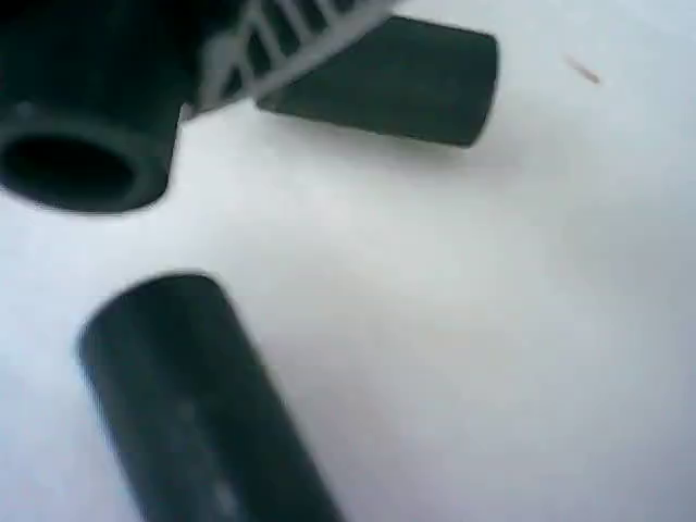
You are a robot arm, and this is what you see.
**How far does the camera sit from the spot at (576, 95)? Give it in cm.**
8.4 centimetres

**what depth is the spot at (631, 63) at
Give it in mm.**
92 millimetres

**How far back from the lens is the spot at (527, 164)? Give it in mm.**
73 millimetres

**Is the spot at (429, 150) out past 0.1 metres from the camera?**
no

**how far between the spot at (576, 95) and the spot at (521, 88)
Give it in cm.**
1.1 centimetres

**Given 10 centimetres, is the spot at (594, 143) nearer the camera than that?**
yes

